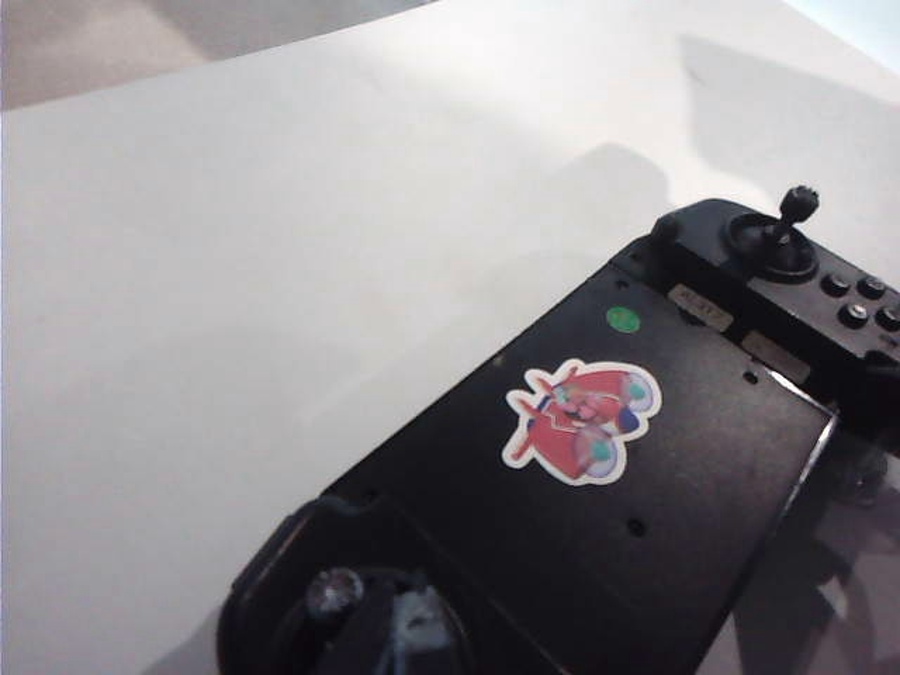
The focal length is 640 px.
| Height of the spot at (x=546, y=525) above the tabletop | 3.0 centimeters |
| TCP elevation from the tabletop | 6.2 centimeters |
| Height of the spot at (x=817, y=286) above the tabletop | 4.1 centimeters |
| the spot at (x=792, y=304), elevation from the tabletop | 4.0 centimeters |
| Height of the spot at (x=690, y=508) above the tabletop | 3.0 centimeters |
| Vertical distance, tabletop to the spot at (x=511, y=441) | 2.9 centimeters |
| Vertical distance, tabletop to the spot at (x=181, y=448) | 0.0 centimeters |
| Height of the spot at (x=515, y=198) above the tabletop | 0.0 centimeters |
